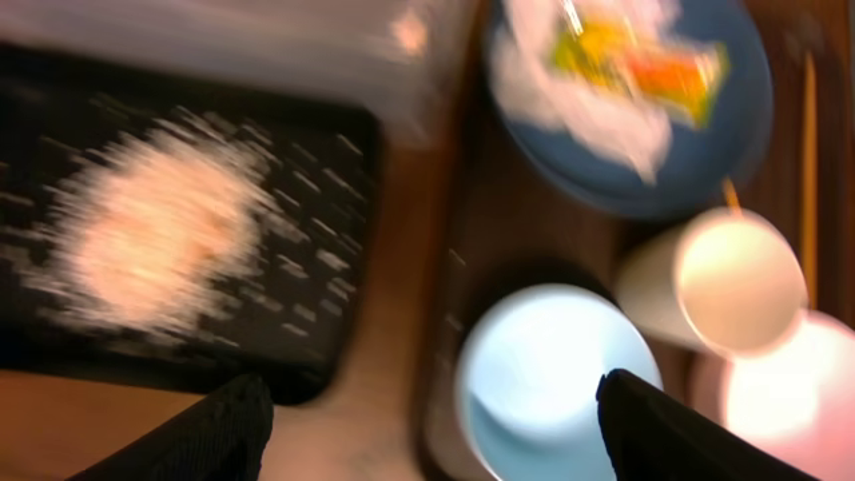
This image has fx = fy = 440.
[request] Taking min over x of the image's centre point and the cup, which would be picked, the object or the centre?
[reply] The centre
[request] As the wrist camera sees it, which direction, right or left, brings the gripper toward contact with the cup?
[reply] Right
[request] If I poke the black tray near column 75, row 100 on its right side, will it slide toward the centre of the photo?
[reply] No
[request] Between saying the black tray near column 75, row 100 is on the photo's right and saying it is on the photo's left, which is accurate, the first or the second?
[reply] The second
